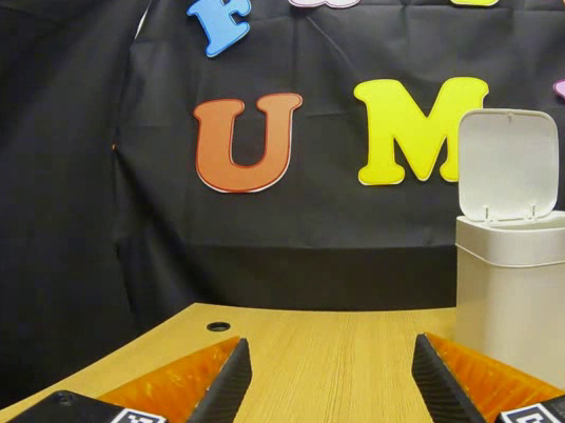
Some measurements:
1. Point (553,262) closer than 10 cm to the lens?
no
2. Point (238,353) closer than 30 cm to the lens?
yes
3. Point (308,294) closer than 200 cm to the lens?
yes
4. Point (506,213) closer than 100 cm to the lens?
yes
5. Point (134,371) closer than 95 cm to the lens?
yes
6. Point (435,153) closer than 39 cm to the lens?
no
